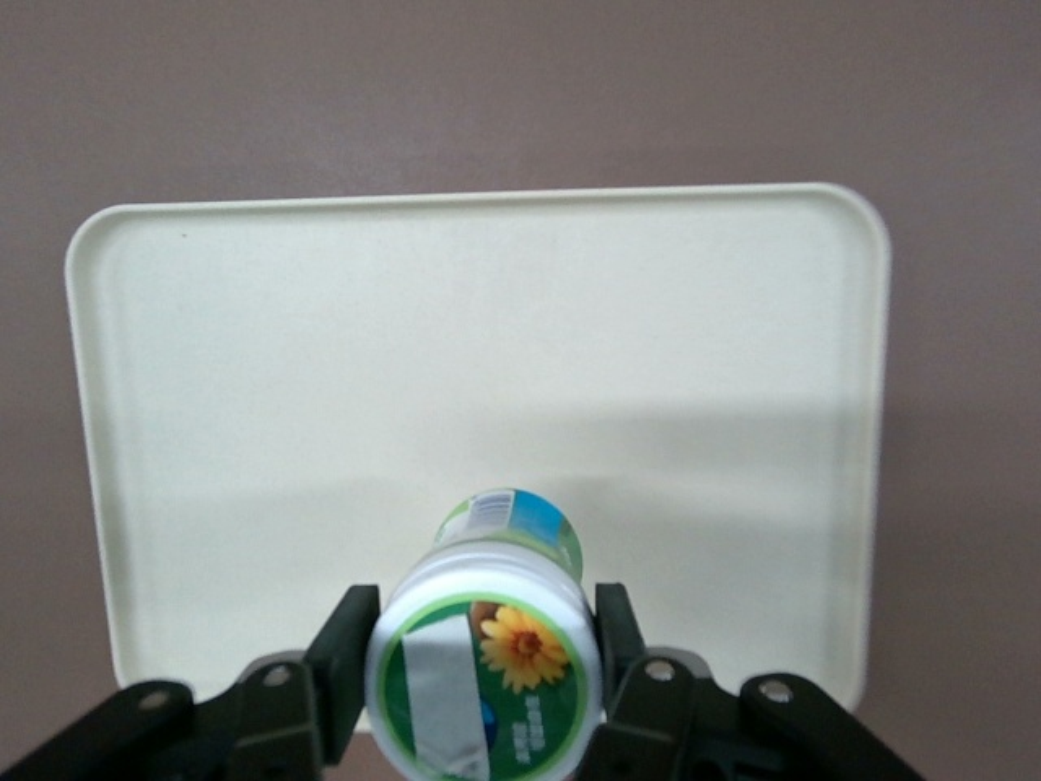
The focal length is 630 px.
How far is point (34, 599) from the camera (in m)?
0.330
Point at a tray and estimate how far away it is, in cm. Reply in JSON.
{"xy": [313, 373], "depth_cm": 30.6}
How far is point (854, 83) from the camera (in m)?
0.277
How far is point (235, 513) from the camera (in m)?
0.317
